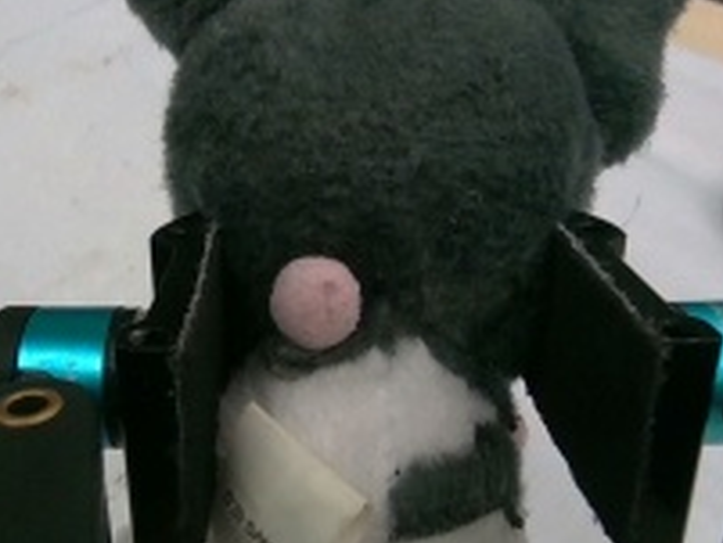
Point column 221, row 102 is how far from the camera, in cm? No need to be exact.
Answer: 9
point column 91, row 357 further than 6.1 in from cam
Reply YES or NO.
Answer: NO
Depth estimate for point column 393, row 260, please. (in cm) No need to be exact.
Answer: 9
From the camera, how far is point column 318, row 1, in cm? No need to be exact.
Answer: 9
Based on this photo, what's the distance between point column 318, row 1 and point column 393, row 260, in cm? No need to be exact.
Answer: 3
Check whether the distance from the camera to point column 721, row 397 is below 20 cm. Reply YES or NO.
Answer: YES
